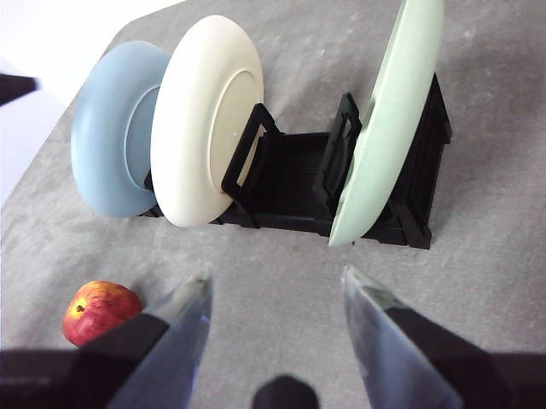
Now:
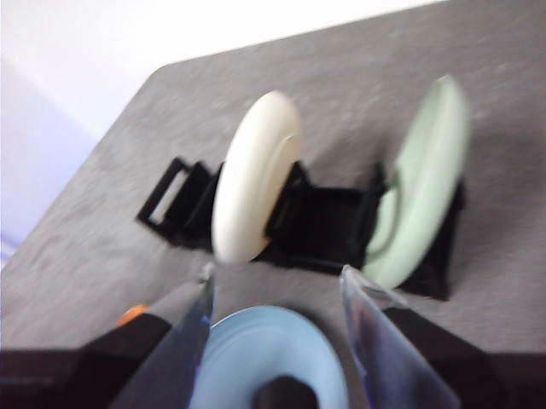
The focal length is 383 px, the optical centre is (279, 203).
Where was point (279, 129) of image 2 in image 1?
[222, 61]
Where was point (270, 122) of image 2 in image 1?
[207, 51]
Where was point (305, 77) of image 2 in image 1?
[274, 16]
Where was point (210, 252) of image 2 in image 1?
hidden
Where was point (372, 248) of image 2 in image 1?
[345, 196]
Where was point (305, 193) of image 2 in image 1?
[273, 142]
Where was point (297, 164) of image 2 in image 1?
[259, 108]
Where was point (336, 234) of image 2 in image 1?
[308, 185]
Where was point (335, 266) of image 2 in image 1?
[307, 220]
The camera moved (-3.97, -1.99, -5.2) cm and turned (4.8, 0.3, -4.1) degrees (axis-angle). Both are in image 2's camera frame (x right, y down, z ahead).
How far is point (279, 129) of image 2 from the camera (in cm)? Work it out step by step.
In image 1: (222, 61)
Lens distortion: small
Corrected for the turn = (222, 61) rotated by (-4.8, -0.3, 4.1) degrees = (230, 93)
Shift in x = 230 - 279 = -49 px
Pixels from centre = 230 - 279 = -49 px
Depth = (focal length * move right - pixels from centre * move ahead) / shift = (383 * (-3.97) - (-49) * (-5.2)) / (-49) = (-1520.51 - 254.8) / (-49) = -1775.31 / (-49) = 36.2 cm
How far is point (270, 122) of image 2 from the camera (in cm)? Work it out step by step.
In image 1: (207, 51)
Lens distortion: small
Corrected for the turn = (207, 51) rotated by (-4.8, -0.3, 4.1) degrees = (217, 82)
Shift in x = 217 - 270 = -53 px
Pixels from centre = 217 - 279 = -62 px
Depth = (focal length * move right - pixels from centre * move ahead) / shift = (383 * (-3.97) - (-62) * (-5.2)) / (-53) = (-1520.51 - 322.4) / (-53) = -1842.91 / (-53) = 34.8 cm
